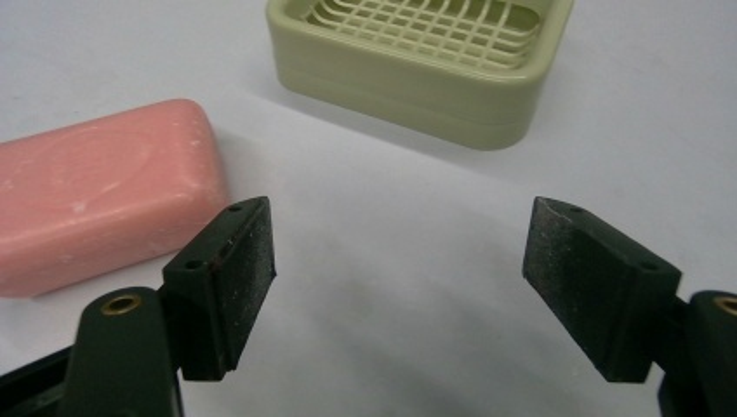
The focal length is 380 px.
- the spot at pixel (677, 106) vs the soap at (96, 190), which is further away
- That would be the spot at pixel (677, 106).
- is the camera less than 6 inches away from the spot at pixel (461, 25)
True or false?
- false
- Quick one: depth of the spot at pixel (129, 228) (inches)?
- About 4.5 inches from the camera.
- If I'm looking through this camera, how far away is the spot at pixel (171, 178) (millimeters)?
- Roughly 120 millimeters from the viewpoint.
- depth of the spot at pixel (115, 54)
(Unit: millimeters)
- Roughly 202 millimeters from the viewpoint.
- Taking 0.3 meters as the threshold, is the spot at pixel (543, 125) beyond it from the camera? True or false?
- false
